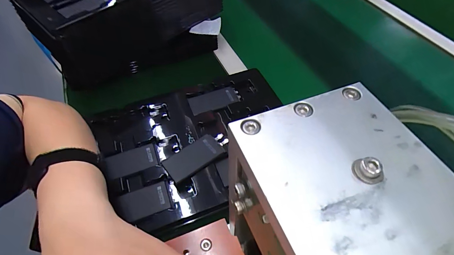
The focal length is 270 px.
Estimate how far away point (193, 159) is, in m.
0.38
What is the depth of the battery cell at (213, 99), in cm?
46.6
